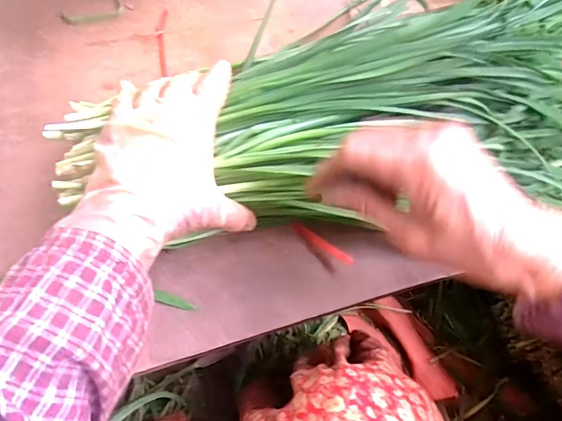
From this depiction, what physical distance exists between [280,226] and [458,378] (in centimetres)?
46.0

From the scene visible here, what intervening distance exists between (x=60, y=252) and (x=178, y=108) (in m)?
0.123

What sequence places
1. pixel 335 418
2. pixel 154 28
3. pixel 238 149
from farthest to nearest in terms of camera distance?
pixel 154 28, pixel 238 149, pixel 335 418

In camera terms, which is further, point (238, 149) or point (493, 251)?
point (238, 149)

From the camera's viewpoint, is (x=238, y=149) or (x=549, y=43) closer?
(x=238, y=149)

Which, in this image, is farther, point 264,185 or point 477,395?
point 477,395

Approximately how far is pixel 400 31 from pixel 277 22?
7.13 inches

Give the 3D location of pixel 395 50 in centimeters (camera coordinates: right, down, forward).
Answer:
(9.0, -12.6, 34.2)

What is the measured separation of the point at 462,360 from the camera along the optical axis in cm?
65.6

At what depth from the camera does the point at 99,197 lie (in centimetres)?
26.4

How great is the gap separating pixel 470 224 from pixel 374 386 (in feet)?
0.414

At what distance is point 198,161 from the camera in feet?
0.973

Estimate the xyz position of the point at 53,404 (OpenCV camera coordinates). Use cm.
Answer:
(-10.4, 9.0, 21.0)

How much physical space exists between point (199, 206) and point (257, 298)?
3.88 inches

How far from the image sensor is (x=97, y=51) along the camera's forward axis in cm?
44.6

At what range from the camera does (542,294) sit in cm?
21.5

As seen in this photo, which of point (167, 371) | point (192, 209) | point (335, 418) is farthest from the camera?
point (167, 371)

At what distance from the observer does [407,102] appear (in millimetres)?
359

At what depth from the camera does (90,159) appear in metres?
0.309

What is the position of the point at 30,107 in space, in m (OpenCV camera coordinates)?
(-0.226, -0.093, 0.417)

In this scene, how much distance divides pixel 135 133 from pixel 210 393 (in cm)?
37.4

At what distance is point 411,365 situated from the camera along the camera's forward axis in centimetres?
63.3

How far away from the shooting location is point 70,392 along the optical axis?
0.218 meters
